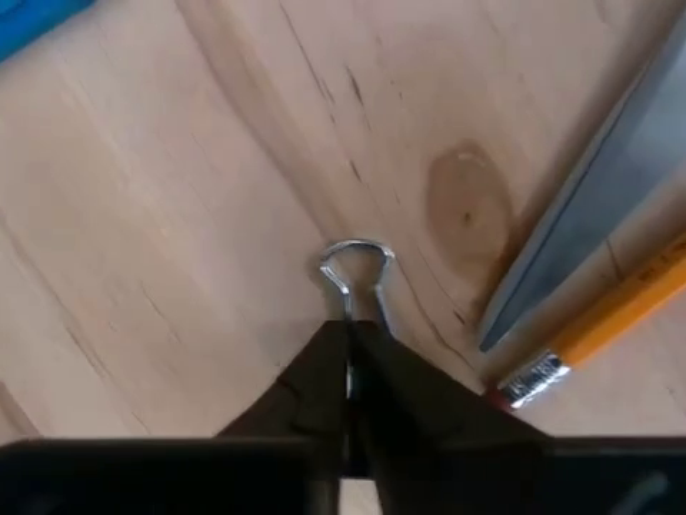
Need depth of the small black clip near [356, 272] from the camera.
0.08 meters
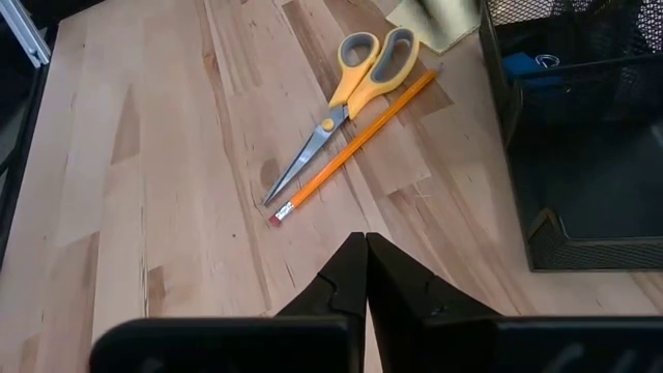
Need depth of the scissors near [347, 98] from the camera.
0.27 meters
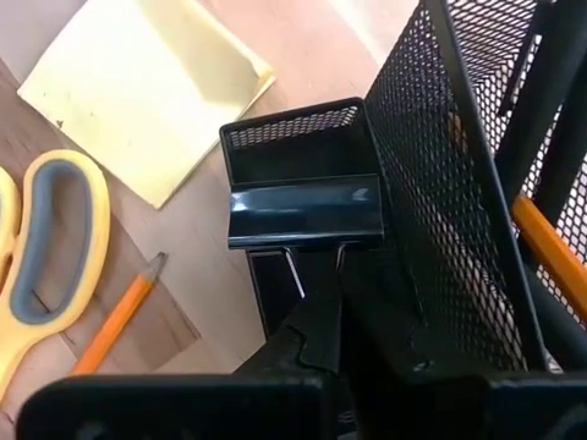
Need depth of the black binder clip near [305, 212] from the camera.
0.12 meters
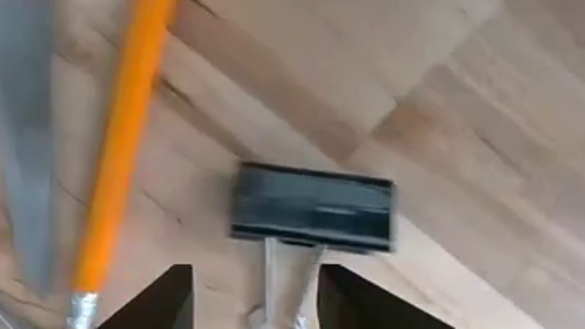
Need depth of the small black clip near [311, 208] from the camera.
0.12 meters
